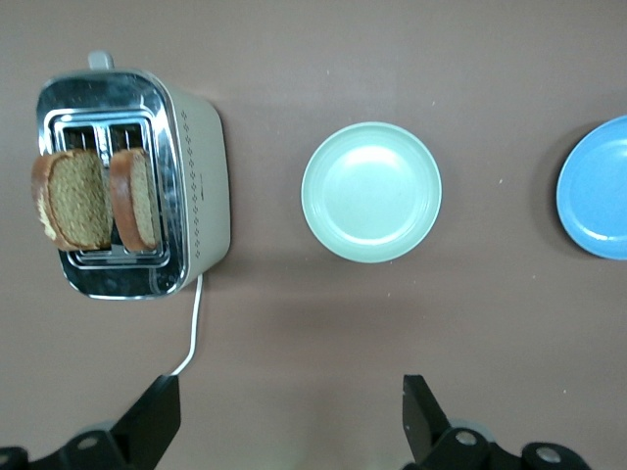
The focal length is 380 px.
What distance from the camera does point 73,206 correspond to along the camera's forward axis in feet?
1.28

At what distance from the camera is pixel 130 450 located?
11.3cm

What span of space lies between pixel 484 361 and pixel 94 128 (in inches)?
24.61

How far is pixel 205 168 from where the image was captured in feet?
1.56

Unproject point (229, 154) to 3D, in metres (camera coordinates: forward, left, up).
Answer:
(0.574, 0.131, 0.128)

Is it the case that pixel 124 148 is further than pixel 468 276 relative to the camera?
No

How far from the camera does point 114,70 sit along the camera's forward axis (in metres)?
0.39

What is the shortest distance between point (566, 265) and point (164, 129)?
0.58 m

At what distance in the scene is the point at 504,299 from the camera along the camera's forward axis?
1.907 feet

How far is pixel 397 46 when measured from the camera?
52.8 centimetres

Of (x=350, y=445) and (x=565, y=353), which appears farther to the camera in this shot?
(x=350, y=445)

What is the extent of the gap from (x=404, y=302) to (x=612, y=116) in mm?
391

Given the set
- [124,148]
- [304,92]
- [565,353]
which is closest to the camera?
[124,148]

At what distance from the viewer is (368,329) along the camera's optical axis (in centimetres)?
60.7

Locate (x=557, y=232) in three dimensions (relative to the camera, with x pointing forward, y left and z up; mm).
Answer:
(557, -357, 10)

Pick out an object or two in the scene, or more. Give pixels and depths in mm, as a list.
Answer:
- blue plate [598, 187]: 538 mm
- mint-green plate [369, 191]: 561 mm
- bread [78, 195]: 398 mm

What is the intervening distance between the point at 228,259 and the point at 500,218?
41.9 centimetres

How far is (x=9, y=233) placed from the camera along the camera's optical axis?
24.71 inches
